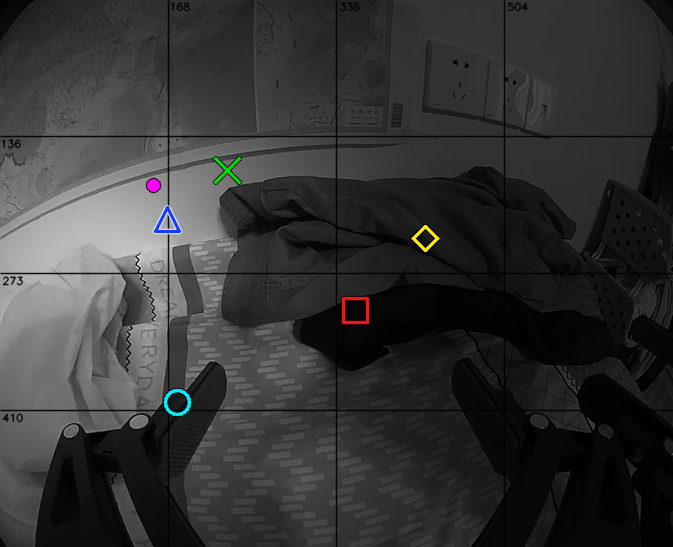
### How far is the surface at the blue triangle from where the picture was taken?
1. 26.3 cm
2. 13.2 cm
1

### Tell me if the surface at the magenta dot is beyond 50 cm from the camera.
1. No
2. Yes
1

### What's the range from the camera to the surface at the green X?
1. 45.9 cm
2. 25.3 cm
2

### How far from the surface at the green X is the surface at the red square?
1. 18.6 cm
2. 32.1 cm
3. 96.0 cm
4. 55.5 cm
1

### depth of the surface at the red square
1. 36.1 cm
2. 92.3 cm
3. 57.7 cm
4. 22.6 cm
4

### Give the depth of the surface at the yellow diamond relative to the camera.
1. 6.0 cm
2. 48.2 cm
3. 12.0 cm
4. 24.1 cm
4

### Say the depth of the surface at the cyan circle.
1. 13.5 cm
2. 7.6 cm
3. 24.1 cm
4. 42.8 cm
2

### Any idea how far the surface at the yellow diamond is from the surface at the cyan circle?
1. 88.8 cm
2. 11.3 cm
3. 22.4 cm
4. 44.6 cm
3

